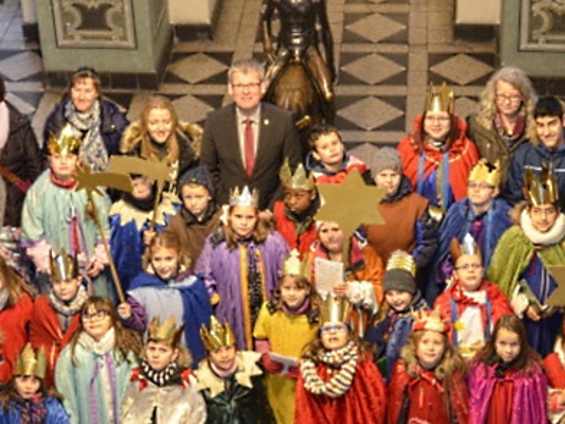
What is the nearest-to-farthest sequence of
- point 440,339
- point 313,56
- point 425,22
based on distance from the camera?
point 440,339, point 313,56, point 425,22

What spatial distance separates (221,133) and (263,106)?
0.28 m

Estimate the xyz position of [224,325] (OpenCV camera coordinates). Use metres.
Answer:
(-0.28, 0.54, 8.02)

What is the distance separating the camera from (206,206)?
874 cm

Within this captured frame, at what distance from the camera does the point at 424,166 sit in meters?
9.07

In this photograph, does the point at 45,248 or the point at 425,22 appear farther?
the point at 425,22

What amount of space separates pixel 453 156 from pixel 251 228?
4.16ft

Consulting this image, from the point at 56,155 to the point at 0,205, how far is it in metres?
0.56

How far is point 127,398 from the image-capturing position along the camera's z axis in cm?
820

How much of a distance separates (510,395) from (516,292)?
0.70 m

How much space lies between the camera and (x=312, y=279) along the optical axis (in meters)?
8.50

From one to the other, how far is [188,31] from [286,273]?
5.65 m

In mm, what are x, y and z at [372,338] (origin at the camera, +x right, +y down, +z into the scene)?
(450, 629, 8361)

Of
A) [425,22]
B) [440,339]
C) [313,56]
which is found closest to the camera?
[440,339]

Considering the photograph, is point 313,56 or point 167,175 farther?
point 313,56

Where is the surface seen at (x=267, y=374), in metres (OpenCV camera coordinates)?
(-0.08, 0.81, 8.39)

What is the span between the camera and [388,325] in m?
8.27

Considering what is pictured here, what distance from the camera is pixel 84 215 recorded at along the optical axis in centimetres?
893

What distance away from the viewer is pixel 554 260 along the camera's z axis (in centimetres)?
839

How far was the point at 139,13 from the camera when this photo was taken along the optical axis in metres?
12.6

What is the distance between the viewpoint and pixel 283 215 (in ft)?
29.0

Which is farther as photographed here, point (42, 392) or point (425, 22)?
point (425, 22)

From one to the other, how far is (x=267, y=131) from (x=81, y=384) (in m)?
1.90
